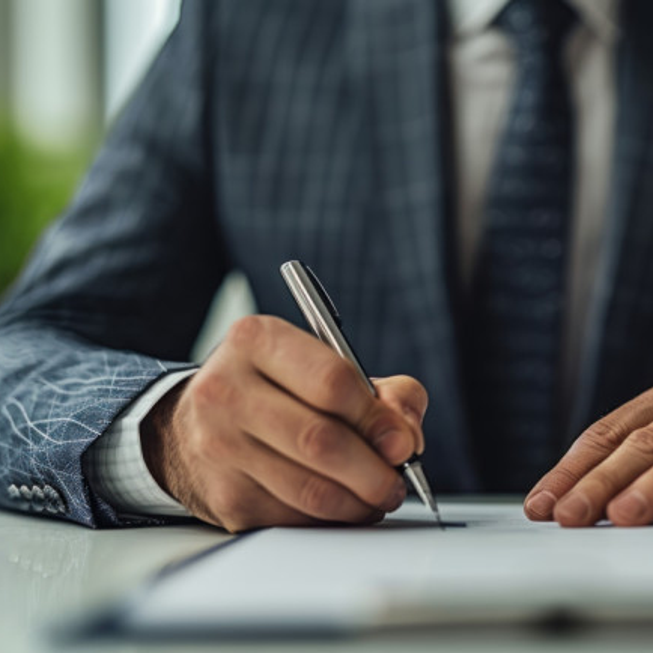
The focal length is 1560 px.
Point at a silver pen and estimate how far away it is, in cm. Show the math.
Position in the image: (336, 339)
Endpoints: (291, 261), (441, 525)
Apparent size = √((441 − 291)² + (525 − 261)²) = 304 px
Actual size ≈ 10.6 cm
Distance from the camera = focal length × actual size ÷ apparent size = 1560 × 10.6 ÷ 304 = 54.4 cm
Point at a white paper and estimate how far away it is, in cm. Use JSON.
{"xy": [560, 575], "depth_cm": 41.3}
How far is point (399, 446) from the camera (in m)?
0.51
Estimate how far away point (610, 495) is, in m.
0.53
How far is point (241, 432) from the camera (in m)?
0.52
